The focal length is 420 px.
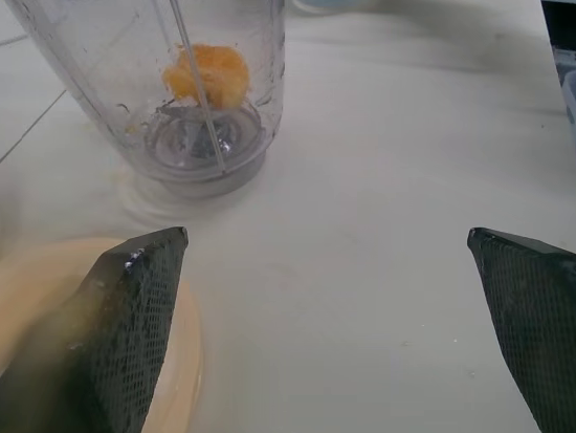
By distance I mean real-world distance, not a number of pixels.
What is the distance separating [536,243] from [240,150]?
179mm

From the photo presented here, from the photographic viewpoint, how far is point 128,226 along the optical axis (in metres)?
0.24

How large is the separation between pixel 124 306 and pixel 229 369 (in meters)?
0.13

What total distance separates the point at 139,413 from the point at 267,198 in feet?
0.60

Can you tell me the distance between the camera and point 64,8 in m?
0.14

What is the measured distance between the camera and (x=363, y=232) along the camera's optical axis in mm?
224

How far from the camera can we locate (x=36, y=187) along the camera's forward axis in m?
0.27

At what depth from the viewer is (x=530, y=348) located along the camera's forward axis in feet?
0.25

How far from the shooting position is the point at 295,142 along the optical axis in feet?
0.90

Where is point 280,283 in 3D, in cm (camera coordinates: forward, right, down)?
(21.0, -0.4, 3.4)

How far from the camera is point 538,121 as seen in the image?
10.69 inches

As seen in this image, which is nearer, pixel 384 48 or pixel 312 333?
pixel 312 333

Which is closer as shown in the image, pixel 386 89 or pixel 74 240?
pixel 74 240

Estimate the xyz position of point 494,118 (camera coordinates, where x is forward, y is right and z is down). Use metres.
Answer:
(0.276, 0.140, -0.066)

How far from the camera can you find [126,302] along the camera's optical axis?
64 millimetres

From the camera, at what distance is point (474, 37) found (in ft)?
1.11

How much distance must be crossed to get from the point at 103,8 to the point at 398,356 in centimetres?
17.8

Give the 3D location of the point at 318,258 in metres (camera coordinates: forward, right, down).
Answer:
(0.217, 0.016, 0.022)

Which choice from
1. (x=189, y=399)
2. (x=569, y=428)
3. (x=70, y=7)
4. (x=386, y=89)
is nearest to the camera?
(x=569, y=428)

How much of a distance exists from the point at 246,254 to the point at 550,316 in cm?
16.8

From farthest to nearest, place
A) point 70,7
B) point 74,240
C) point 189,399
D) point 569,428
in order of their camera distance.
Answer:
point 74,240 > point 189,399 > point 70,7 > point 569,428

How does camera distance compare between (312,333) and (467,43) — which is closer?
(312,333)
